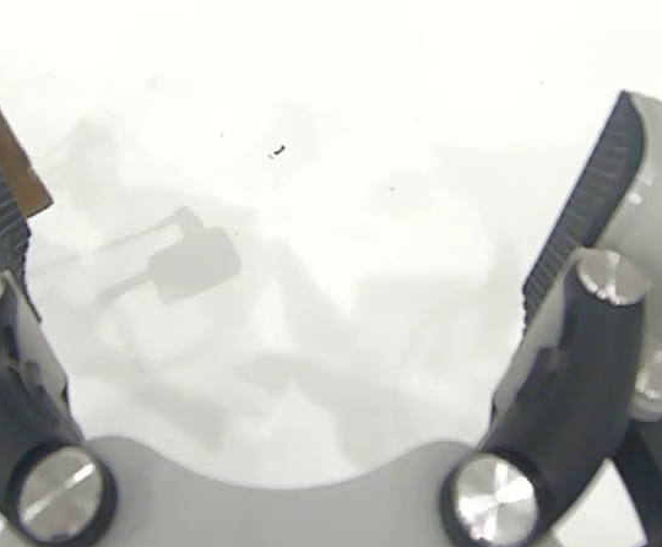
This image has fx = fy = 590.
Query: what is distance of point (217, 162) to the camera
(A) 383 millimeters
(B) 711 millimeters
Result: A
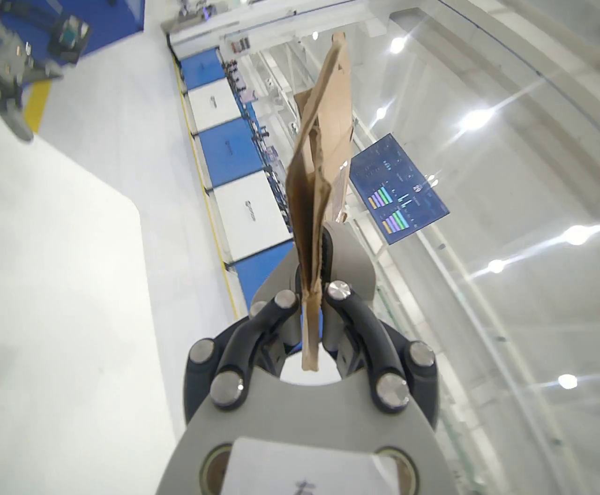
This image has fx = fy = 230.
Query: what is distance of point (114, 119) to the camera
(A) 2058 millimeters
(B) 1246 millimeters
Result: A
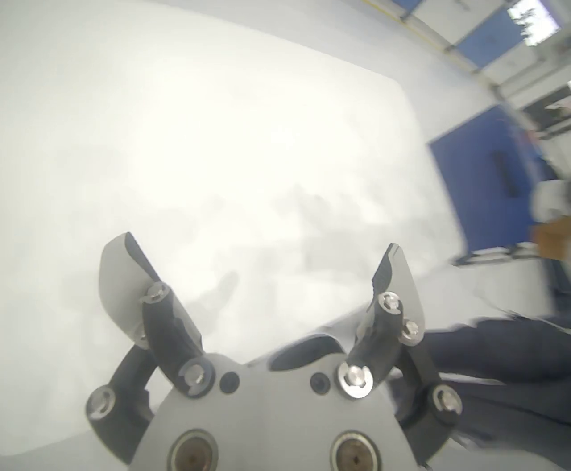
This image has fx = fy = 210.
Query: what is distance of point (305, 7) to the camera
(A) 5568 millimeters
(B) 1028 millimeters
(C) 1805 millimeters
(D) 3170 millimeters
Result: C
